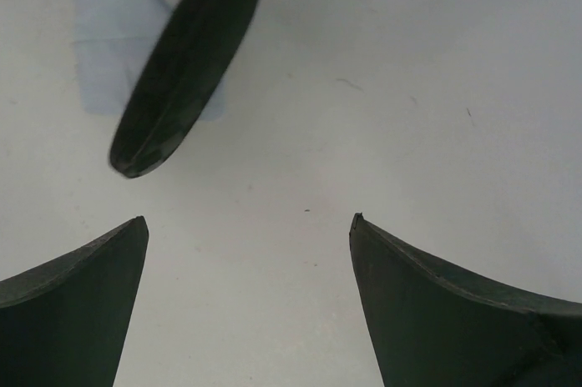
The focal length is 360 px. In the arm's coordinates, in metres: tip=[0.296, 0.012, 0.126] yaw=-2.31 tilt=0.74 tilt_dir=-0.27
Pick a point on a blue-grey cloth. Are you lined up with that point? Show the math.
Blue-grey cloth: at (121, 12)
Spot straight below the gripper: (311, 172)
Error right in the image ≈ -0.153 m
Error up in the image ≈ 0.115 m
Image right, in the arm's axes = (cos(yaw), sin(yaw)) = (cos(-2.31), sin(-2.31)) = (-0.674, -0.739)
Image up, in the arm's axes = (-sin(yaw), cos(yaw)) = (0.739, -0.674)
Move = error right × image right + error up × image up = -0.153 × (-0.674, -0.739) + 0.115 × (0.739, -0.674) = (0.188, 0.036) m
Target = tip + move = (0.296, 0.012) + (0.188, 0.036) = (0.484, 0.048) m
Length of the move = √(0.188² + 0.036²) = 0.191 m
Lined up (within 0.02 m)? 0.191 ≥ 0.02, so no
